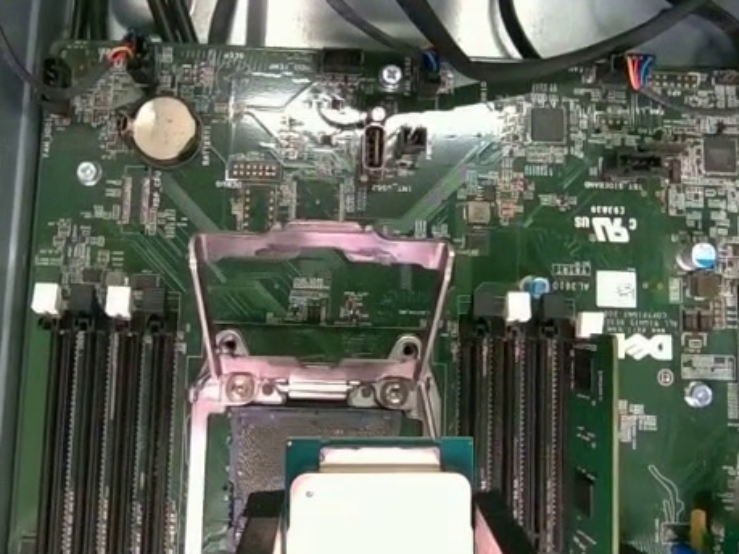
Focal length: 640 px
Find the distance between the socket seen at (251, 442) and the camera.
19.2 cm

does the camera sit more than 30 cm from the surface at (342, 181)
no

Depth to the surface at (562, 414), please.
19.8 cm

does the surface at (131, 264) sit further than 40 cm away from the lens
no

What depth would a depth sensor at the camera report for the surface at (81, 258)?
19.4 cm

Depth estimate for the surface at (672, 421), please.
20.7 cm

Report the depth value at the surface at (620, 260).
20.9 cm

